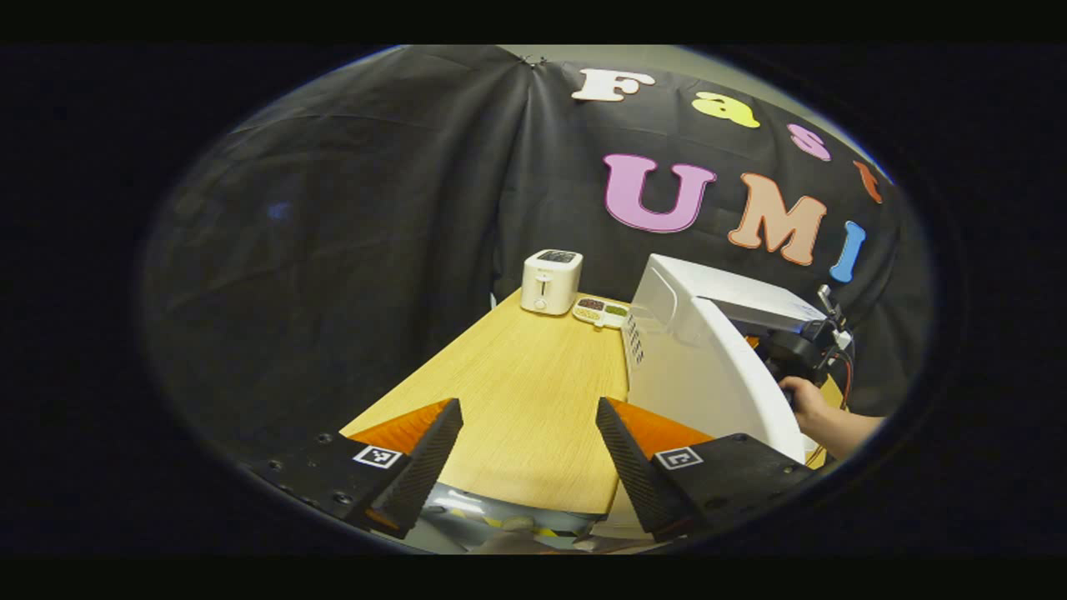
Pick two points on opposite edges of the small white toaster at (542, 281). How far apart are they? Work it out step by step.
Physical size ≈ 13.4 cm
Endpoints: (522, 278), (577, 286)
Size in the image = √((577 - 522)² + (286 - 278)²) = 56 px
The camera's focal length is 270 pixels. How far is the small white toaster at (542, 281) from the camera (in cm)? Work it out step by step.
Distance = focal length × physical size / size in the image = 270 × 13.4 / 56 = 64.6 cm
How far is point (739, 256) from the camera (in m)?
0.581
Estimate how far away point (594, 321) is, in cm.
63.9
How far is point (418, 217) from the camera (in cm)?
52.8
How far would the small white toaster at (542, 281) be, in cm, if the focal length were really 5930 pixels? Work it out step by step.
Distance = focal length × physical size / size in the image = 5930 × 13.4 / 56 = 1419.0 cm
